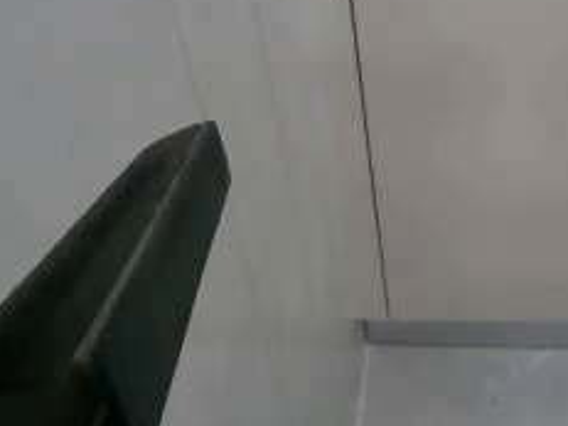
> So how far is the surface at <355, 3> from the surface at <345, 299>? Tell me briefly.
The direct distance between the surface at <355, 3> and the surface at <345, 299> works out to 27.4cm.
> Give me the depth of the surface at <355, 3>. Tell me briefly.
The range from the camera to the surface at <355, 3> is 52.9cm.
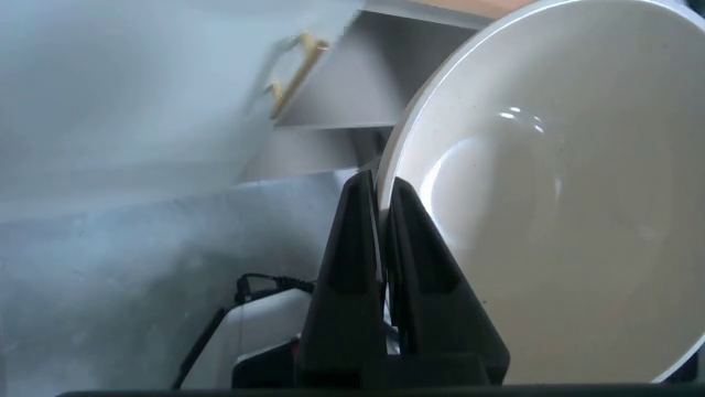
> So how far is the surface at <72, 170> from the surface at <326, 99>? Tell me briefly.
The direct distance between the surface at <72, 170> and the surface at <326, 99> works out to 40.8cm.
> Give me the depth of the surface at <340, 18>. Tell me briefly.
The range from the camera to the surface at <340, 18> is 28.7cm.
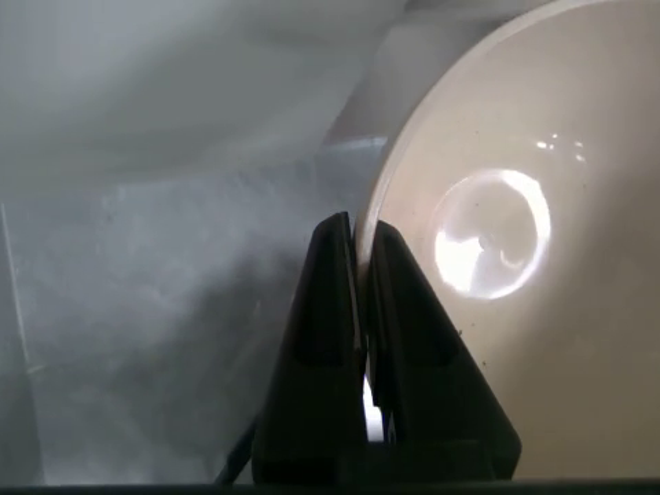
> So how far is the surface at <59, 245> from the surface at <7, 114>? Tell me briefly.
The direct distance between the surface at <59, 245> and the surface at <7, 114> works out to 39.5cm.
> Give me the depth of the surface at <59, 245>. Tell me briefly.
The range from the camera to the surface at <59, 245> is 60.4cm.
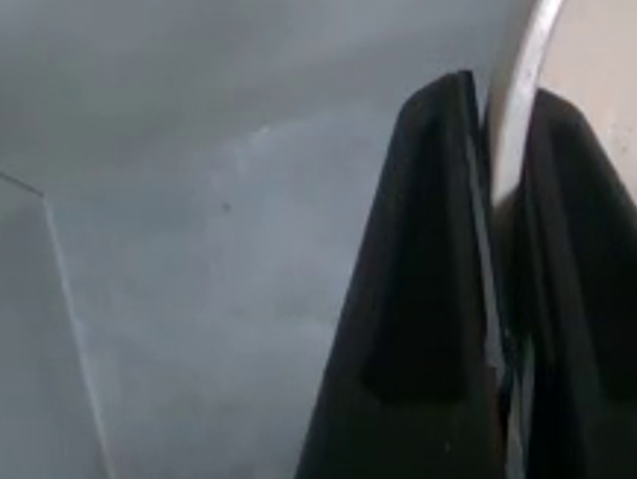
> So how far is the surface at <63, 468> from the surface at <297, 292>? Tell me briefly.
The direct distance between the surface at <63, 468> and the surface at <297, 292> works out to 21.1cm.
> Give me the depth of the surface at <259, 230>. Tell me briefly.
The range from the camera to the surface at <259, 230> is 76.4cm.
